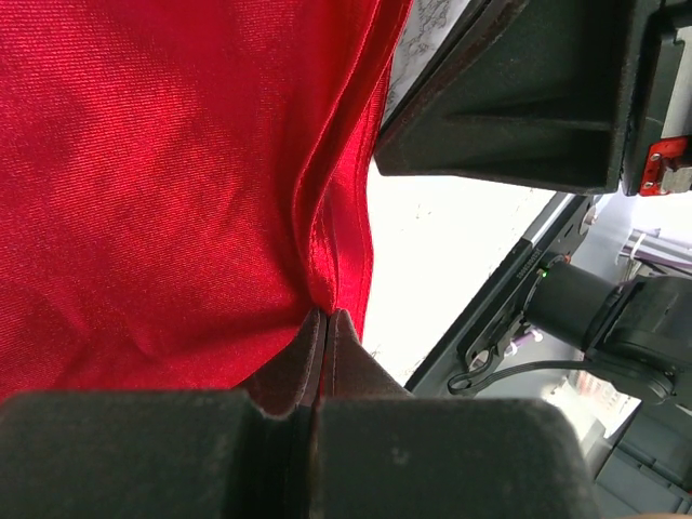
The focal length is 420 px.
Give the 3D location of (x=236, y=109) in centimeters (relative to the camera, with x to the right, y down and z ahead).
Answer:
(-3.3, -4.5, 12.2)

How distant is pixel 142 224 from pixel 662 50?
0.439 feet

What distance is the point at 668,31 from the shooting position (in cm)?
9.1

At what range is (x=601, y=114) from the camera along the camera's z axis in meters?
0.111

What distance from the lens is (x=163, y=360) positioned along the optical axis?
147 millimetres

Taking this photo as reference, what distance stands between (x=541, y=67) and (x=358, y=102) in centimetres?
5.7

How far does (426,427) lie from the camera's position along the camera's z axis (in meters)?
0.031

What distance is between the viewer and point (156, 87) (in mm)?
104

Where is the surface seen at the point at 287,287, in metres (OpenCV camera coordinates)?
(-0.024, 0.009, 0.163)

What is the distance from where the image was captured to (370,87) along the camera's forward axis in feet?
0.463

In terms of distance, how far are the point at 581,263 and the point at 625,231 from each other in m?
0.169

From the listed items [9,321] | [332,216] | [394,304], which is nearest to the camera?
[9,321]

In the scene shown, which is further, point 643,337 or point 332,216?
point 643,337

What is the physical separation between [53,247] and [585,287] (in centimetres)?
34.9

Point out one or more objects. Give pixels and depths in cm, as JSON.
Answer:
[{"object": "napkin", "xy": [161, 161], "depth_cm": 11.4}]

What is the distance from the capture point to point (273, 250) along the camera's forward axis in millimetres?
152

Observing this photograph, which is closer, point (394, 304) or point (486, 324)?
point (394, 304)

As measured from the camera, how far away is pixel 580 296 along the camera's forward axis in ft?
1.089
